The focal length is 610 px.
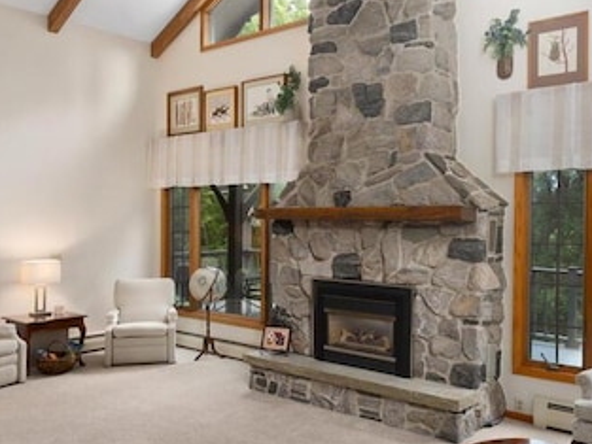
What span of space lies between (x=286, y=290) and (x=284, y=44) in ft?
8.38

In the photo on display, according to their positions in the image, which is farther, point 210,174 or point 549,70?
point 210,174

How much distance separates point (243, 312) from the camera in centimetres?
680

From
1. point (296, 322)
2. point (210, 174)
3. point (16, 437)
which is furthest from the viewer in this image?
point (210, 174)

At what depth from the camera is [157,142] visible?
7492 mm

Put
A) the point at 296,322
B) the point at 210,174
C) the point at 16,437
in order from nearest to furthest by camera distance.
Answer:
the point at 16,437
the point at 296,322
the point at 210,174

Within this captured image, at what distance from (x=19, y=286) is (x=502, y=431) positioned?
4957 millimetres

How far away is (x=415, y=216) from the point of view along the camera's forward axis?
4438 millimetres

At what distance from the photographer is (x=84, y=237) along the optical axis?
23.1ft

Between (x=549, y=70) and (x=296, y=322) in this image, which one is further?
(x=296, y=322)

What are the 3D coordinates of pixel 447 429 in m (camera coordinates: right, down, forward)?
(1.03, 1.41, 4.09)

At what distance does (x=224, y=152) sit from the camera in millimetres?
6691

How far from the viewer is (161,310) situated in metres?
6.75

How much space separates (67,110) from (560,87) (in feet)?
16.8

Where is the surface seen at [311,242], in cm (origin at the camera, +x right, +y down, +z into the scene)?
(14, 18, 529)

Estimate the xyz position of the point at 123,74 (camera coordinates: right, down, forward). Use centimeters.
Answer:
(-203, -175, 739)

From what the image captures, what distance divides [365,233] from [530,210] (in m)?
1.28

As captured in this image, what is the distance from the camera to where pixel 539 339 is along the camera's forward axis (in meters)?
4.51

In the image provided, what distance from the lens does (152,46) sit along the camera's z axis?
7.61 metres

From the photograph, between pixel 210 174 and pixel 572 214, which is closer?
pixel 572 214

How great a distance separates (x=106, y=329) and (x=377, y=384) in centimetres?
316

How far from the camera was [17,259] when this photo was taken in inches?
256

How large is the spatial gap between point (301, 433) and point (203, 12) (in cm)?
502
